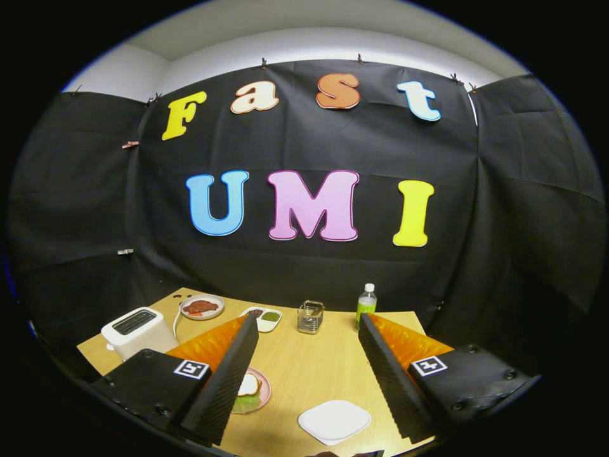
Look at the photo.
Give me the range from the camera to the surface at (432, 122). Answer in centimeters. Estimated at 66.1 cm.
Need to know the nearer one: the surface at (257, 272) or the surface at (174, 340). The surface at (174, 340), it seems.
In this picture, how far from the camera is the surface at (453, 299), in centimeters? I'd say 75.9 cm.
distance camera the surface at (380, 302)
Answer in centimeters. Close to 82.7 cm.
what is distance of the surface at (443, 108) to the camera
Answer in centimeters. The depth is 63.4 cm.
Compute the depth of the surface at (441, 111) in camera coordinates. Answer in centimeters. 63.9 cm.
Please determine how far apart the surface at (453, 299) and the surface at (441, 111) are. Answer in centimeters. Around 102.4 cm, point to point.
